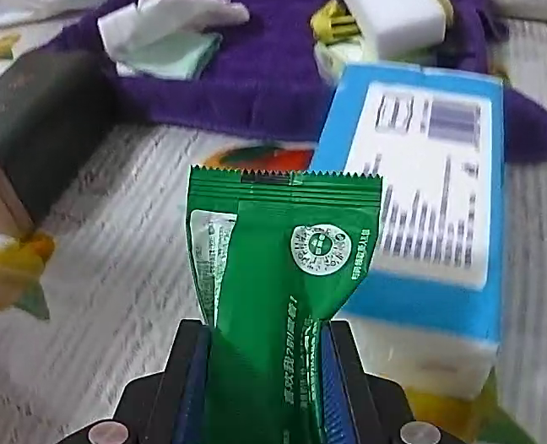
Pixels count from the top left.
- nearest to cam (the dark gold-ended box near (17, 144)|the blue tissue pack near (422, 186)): blue tissue pack
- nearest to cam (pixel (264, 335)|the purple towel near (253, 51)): pixel (264, 335)
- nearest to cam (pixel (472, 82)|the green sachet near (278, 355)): green sachet near (278, 355)
